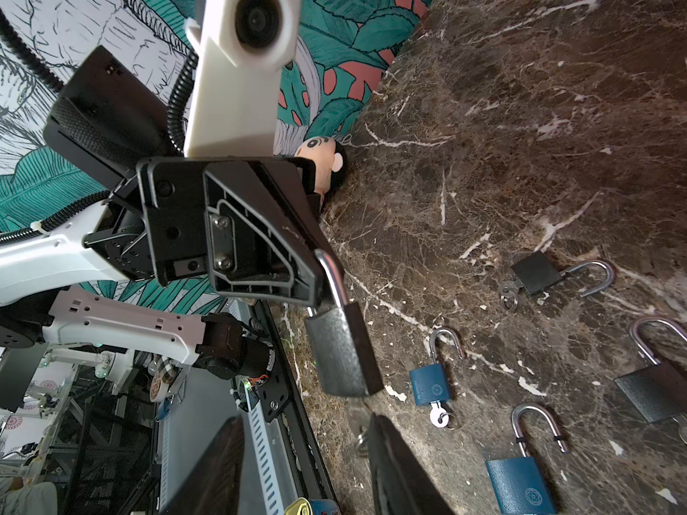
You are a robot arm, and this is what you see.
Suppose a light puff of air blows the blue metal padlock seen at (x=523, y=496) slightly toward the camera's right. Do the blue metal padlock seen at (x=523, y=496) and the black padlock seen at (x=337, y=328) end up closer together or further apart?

further apart

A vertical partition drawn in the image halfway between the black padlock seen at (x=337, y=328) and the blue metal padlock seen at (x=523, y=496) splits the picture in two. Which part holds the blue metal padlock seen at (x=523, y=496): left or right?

right

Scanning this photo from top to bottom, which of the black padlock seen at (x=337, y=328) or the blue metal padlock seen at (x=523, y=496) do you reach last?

the blue metal padlock

